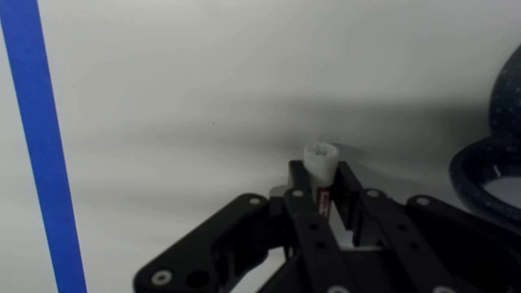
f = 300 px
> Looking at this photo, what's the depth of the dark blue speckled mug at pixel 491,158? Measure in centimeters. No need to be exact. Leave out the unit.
15
